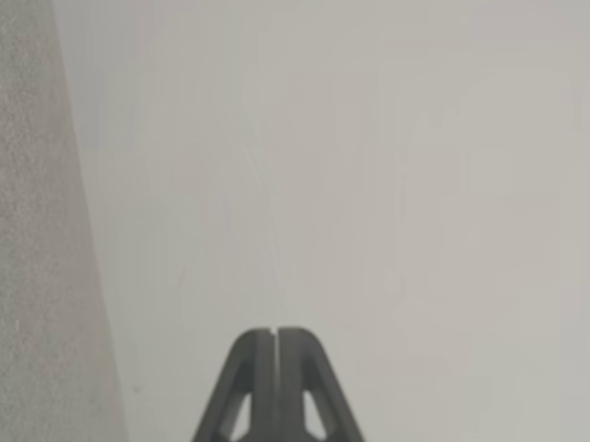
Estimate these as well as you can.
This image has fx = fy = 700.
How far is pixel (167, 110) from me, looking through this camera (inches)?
23.6
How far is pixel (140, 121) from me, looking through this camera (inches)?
24.0
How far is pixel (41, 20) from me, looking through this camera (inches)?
14.7
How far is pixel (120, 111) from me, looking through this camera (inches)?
24.2
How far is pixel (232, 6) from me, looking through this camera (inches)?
22.1
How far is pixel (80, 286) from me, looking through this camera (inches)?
16.4
